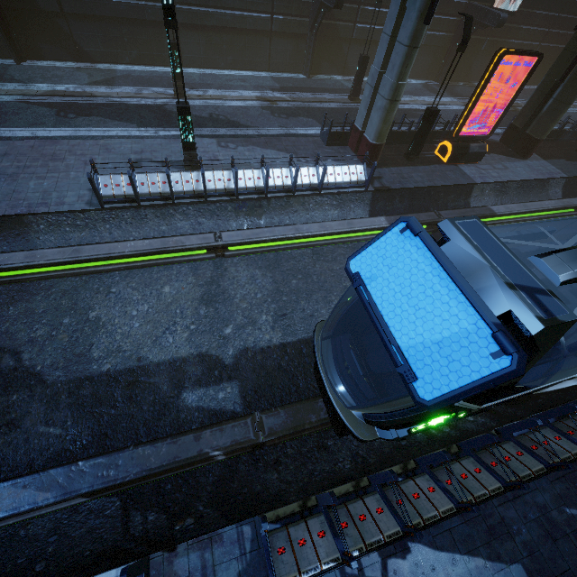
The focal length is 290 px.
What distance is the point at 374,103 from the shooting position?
12820 mm

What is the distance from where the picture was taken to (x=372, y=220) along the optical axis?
12.4m

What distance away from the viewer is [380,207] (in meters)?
13.6

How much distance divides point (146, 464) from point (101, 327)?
447cm

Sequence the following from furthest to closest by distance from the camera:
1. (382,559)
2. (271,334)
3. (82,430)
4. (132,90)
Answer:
(132,90), (271,334), (82,430), (382,559)

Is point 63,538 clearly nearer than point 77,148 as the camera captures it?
Yes

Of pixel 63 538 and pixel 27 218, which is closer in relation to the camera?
pixel 63 538

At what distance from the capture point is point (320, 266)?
1141cm

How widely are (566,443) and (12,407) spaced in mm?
13307

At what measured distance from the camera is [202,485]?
6547mm

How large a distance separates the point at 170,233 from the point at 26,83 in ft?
44.6

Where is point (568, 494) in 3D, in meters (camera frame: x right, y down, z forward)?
(6.35, 4.67, 6.55)

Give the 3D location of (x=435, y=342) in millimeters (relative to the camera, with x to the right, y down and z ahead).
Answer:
(1891, 693, 3725)

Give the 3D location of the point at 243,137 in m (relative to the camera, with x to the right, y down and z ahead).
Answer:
(-2.28, -7.71, 14.73)

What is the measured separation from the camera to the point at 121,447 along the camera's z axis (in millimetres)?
6949

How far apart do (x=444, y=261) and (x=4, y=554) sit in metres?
9.41

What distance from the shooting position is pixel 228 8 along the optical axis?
17844mm

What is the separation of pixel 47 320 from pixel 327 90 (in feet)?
70.2

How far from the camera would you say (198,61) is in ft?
64.2

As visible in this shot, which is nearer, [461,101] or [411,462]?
[411,462]

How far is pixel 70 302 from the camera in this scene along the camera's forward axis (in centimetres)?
912

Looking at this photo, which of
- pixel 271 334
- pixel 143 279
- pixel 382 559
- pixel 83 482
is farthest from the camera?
pixel 143 279

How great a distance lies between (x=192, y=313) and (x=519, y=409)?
10.0 m
